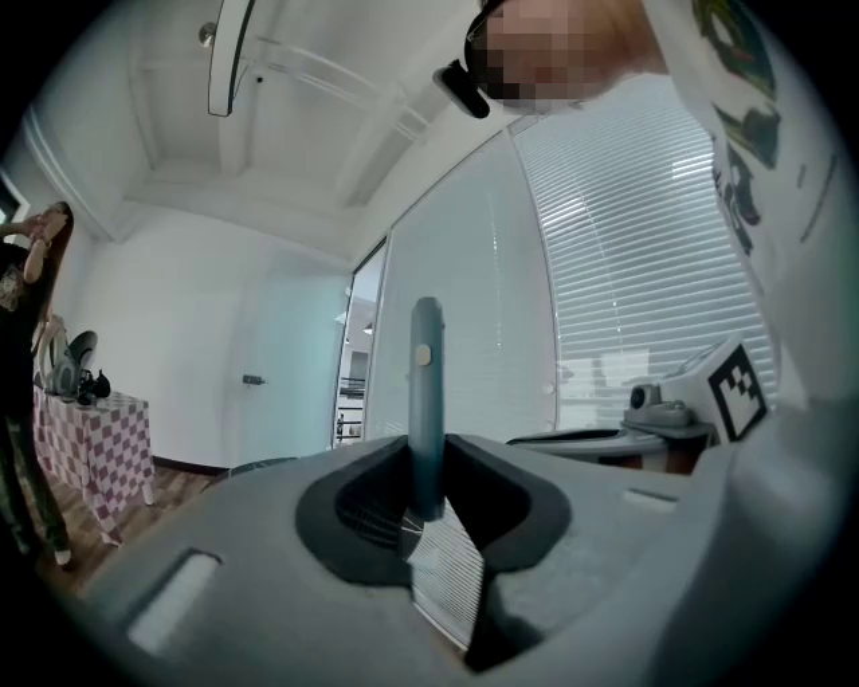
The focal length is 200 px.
The teal utility knife at column 426, row 391 — how wide is it in reality, in centimeters? Return JSON. -> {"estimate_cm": 1.7}
